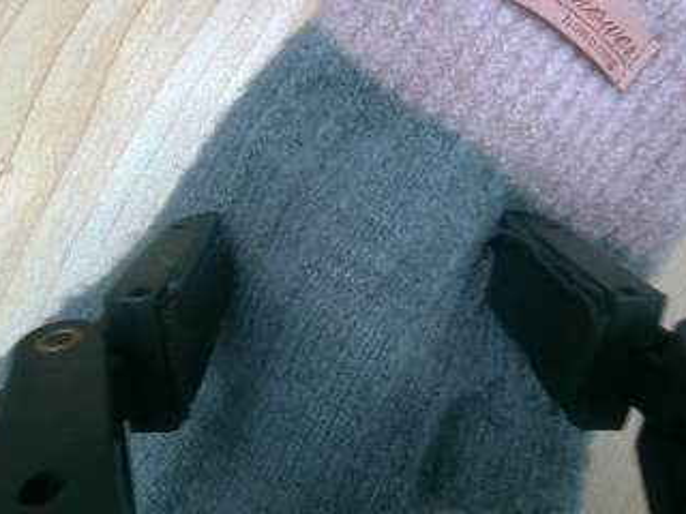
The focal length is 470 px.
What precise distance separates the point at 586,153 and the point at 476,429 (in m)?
0.065

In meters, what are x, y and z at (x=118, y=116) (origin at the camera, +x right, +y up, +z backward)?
(-0.057, 0.036, -0.115)

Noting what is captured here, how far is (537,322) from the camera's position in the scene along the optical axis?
0.267 ft

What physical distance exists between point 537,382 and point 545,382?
0.016m

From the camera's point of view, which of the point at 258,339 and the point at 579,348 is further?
the point at 258,339

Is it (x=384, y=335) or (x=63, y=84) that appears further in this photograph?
(x=63, y=84)

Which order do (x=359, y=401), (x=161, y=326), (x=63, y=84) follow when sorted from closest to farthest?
(x=161, y=326), (x=359, y=401), (x=63, y=84)

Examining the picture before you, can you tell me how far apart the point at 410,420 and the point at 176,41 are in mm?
108

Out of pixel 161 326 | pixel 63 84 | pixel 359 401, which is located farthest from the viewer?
pixel 63 84

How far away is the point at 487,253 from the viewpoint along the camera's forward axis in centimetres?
9.6

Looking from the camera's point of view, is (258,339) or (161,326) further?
(258,339)

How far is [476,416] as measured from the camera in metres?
0.094

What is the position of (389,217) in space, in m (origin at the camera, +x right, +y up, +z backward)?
(0.009, 0.008, -0.093)

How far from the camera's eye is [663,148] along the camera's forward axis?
10.7 cm

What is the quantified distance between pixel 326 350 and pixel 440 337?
0.023 m

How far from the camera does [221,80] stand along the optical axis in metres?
0.117

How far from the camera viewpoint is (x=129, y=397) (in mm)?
69

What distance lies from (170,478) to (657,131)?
5.13 inches

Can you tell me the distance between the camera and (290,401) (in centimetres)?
9.2

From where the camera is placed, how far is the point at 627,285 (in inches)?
2.68

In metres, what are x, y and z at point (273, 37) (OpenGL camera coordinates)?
(-0.018, 0.057, -0.119)

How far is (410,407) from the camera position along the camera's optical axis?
92mm

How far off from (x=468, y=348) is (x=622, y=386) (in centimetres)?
3.0
